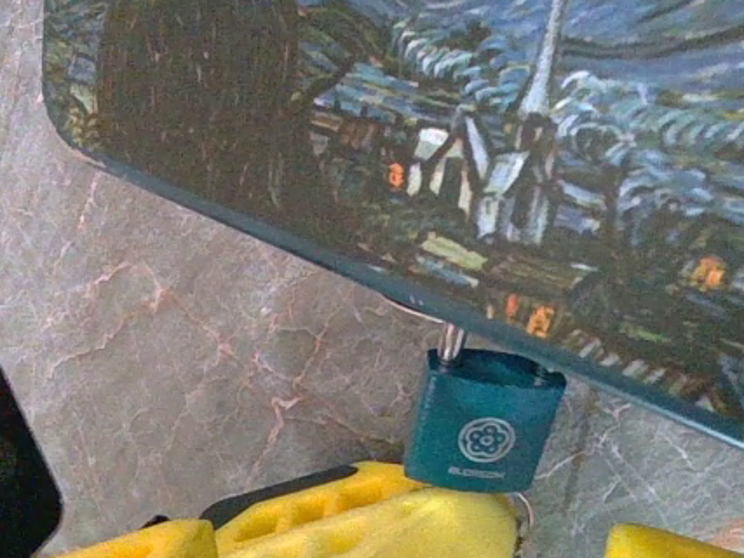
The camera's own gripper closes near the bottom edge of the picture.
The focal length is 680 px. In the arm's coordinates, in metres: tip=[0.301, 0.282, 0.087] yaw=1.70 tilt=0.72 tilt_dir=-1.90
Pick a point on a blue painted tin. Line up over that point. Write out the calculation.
Blue painted tin: pixel (544, 114)
Spot straight below the gripper: (611, 423)
Offset right in the image ≈ 0.021 m, ignoring height (the point only appears left of the landing spot because of the viewpoint)
Offset up in the image ≈ 0.057 m
Image right, in the arm's axes = (cos(yaw), sin(yaw)) = (cos(1.70), sin(1.70)) = (-0.129, 0.992)
Image up, in the arm's axes = (-sin(yaw), cos(yaw)) = (-0.992, -0.129)
Move = offset right * image right + offset up * image up = 0.021 * (-0.129, 0.992) + 0.057 * (-0.992, -0.129) = (-0.059, 0.013) m
Target = tip + move = (0.301, 0.282) + (-0.059, 0.013) = (0.242, 0.295) m
Length of the move = sqrt((-0.059)^2 + 0.013^2) = 0.060 m
Lined up before the move (within 0.02 m)? 0.060 >= 0.02, so no
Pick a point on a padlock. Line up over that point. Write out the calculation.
Padlock: pixel (483, 424)
Spot straight below the gripper: (611, 423)
Offset right in the image ≈ -0.007 m
Offset up in the image ≈ 0.009 m
Image right, in the arm's axes = (cos(yaw), sin(yaw)) = (cos(1.70), sin(1.70)) = (-0.129, 0.992)
Image up, in the arm's axes = (-sin(yaw), cos(yaw)) = (-0.992, -0.129)
Move = offset right * image right + offset up * image up = -0.007 * (-0.129, 0.992) + 0.009 * (-0.992, -0.129) = (-0.008, -0.008) m
Target = tip + move = (0.301, 0.282) + (-0.008, -0.008) = (0.293, 0.274) m
Length of the move = sqrt((-0.008)^2 + (-0.008)^2) = 0.011 m
Lined up before the move (within 0.02 m)? 0.011 < 0.02, so yes
